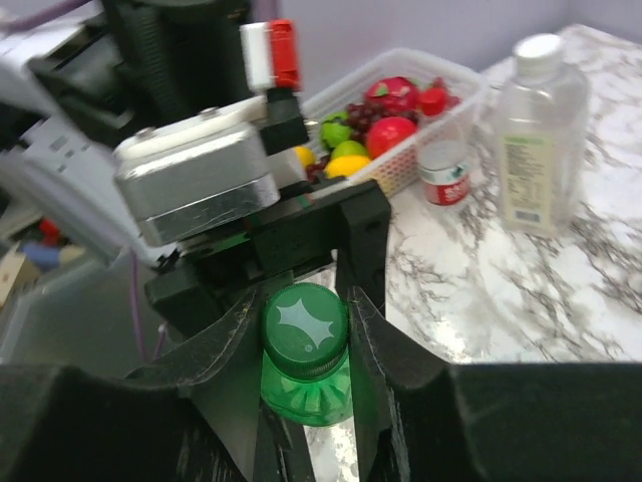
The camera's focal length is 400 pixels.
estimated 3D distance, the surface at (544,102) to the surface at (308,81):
46.5 centimetres
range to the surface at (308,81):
72.7 centimetres
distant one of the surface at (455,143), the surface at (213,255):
the surface at (455,143)
